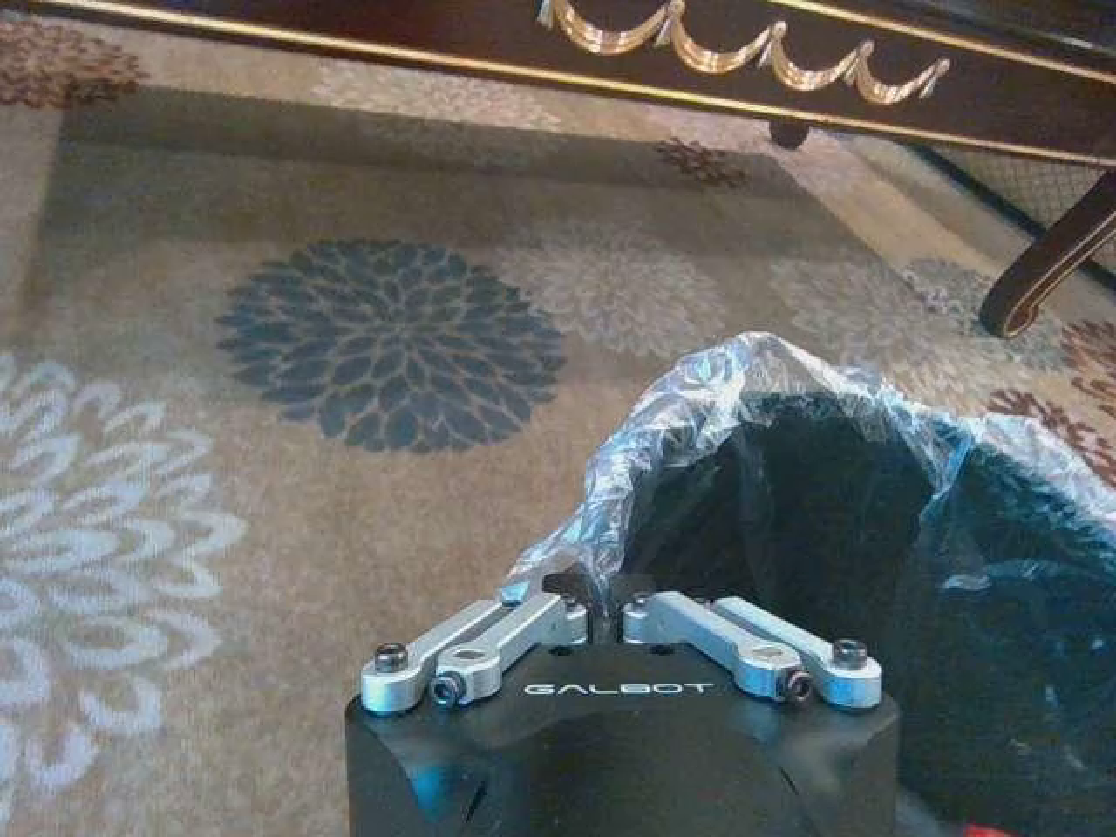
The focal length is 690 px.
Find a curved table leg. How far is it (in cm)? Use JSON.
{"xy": [1008, 309], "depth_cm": 115.0}
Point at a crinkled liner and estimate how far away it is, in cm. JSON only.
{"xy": [989, 628], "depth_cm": 26.2}
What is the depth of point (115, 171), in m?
0.853
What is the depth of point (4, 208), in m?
0.749
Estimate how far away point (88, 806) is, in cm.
40.3
